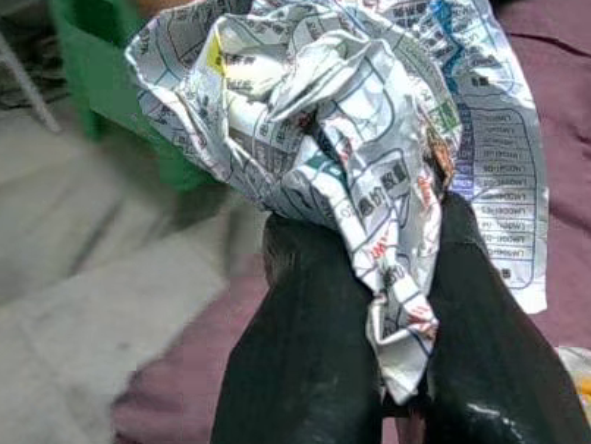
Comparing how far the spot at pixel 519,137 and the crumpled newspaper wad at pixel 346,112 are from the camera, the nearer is the crumpled newspaper wad at pixel 346,112.
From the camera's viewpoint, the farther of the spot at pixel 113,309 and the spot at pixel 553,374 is the spot at pixel 113,309.
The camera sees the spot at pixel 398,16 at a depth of 10.7 cm.
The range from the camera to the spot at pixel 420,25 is 10.8 cm.
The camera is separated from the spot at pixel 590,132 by 52.9 cm.
